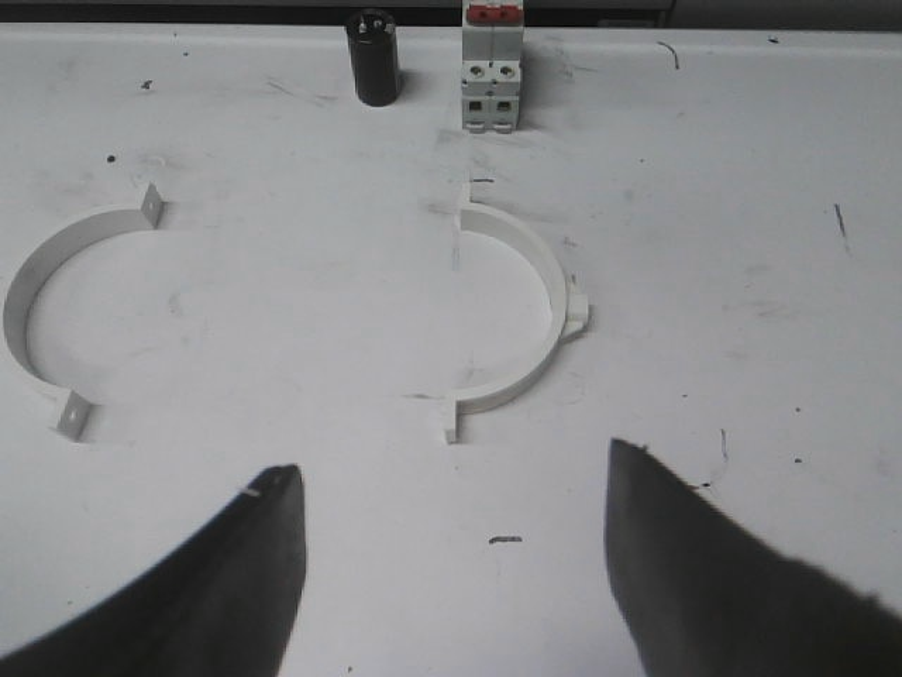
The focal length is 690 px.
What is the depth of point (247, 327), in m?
0.384
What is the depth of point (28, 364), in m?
0.367
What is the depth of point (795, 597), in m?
0.072
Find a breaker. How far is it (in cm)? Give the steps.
Location: (493, 27)
Opposite edges: (463, 65), (521, 66)
Apparent size = √((521 − 463)² + (66 − 65)²) = 58 px
Physical size ≈ 3.4 cm
Depth = focal length × physical size ÷ apparent size = 690 × 3.4 ÷ 58 = 40.4 cm
